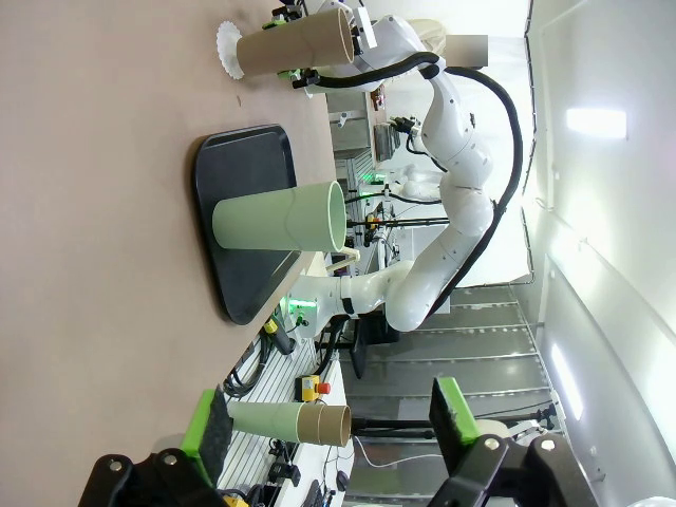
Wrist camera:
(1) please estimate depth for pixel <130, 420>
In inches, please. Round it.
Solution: The depth is 12 in.
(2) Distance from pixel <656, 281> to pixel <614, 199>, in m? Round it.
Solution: roughly 0.73 m
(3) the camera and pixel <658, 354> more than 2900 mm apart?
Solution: No.
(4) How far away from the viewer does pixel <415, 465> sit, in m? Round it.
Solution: Maybe 2.81 m.
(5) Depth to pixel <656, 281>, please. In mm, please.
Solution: Around 1686 mm.
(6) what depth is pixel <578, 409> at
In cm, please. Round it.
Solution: 277 cm or so.
